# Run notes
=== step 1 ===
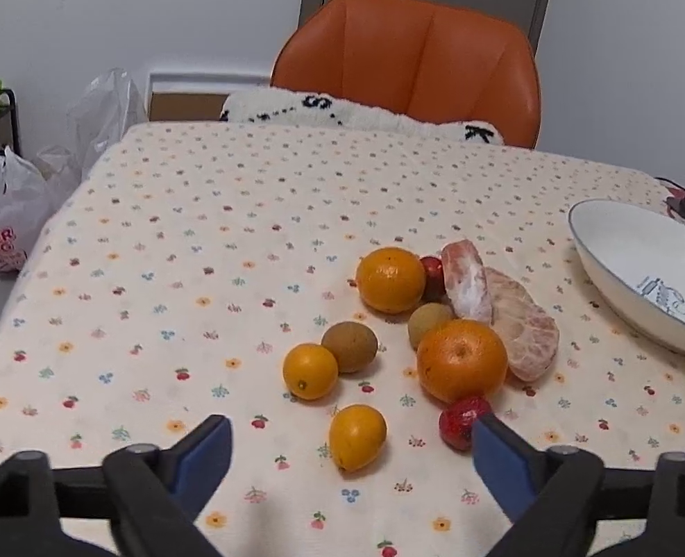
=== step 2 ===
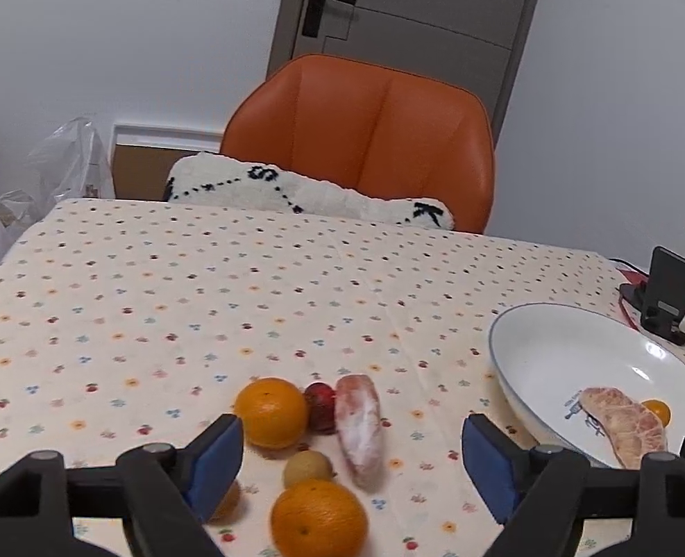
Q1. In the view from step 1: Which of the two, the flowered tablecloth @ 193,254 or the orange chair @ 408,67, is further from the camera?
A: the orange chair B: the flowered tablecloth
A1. A: the orange chair

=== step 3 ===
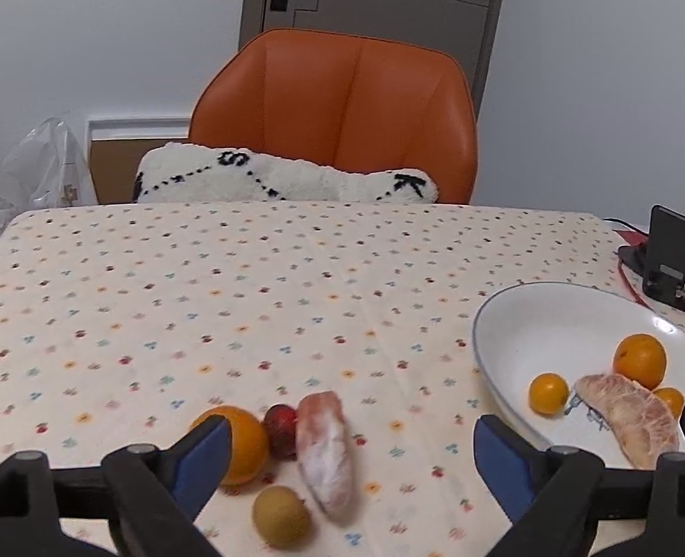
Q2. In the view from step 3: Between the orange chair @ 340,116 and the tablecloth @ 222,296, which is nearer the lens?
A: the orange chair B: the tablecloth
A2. B: the tablecloth

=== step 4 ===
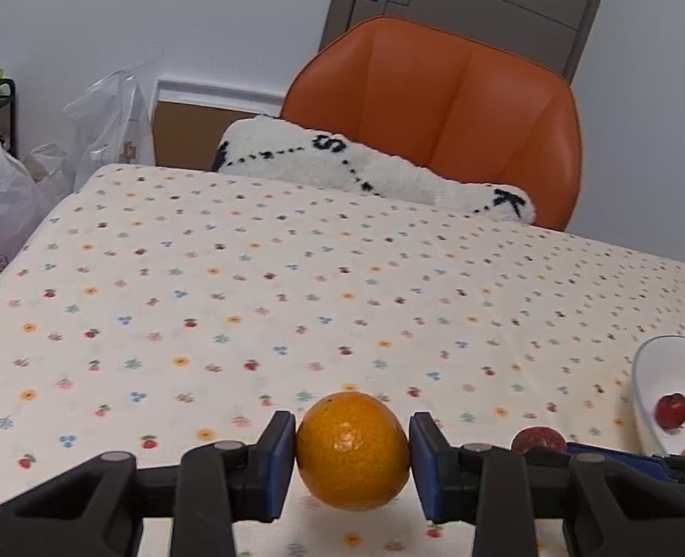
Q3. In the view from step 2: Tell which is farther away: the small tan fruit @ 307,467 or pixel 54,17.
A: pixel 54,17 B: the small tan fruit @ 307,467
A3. A: pixel 54,17

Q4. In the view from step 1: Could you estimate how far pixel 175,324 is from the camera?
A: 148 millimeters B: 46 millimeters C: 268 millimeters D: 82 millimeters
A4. C: 268 millimeters

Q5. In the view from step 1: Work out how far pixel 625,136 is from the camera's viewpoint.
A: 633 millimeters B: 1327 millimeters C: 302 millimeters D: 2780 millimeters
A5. B: 1327 millimeters

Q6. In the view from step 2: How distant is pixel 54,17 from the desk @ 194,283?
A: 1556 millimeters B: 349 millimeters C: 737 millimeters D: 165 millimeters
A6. A: 1556 millimeters

